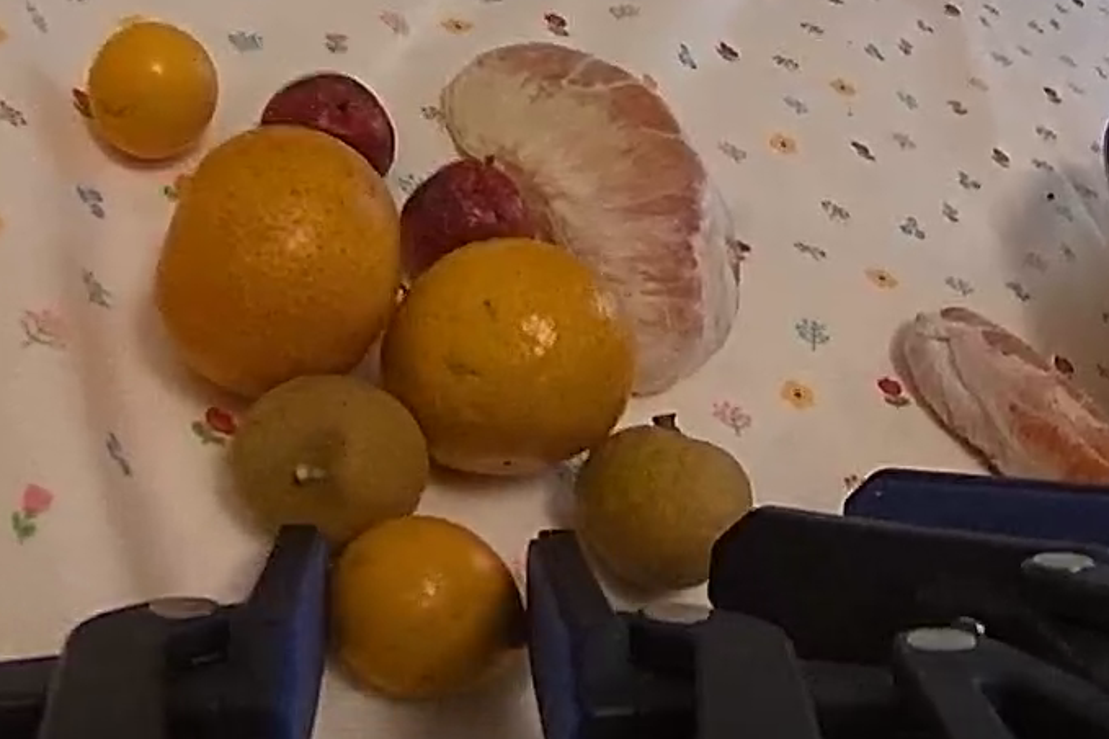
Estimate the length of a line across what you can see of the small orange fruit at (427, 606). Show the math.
True span ≈ 2.5 cm
Edge pixels: (427, 517), (427, 702)
Span in pixels = 702 − 517 = 185 px
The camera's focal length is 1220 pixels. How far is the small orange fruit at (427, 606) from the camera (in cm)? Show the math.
Depth = focal length × true span ÷ span in pixels = 1220 × 2.5 ÷ 185 = 16.5 cm
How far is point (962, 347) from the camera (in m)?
0.234
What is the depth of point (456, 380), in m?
0.174
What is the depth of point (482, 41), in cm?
28.8
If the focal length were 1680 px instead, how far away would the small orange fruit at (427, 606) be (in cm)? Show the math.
Depth = focal length × true span ÷ span in pixels = 1680 × 2.5 ÷ 185 = 22.7 cm
